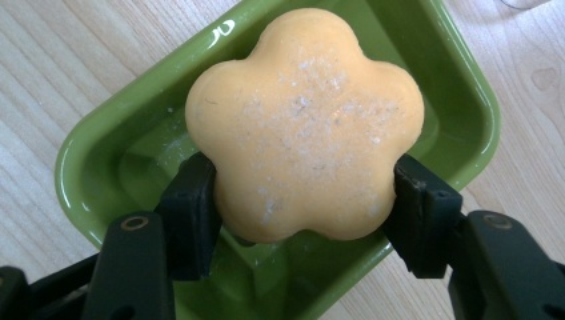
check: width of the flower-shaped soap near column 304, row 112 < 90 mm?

yes

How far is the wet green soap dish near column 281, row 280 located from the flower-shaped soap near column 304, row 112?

69 mm

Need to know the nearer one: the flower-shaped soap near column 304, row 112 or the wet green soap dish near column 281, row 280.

the flower-shaped soap

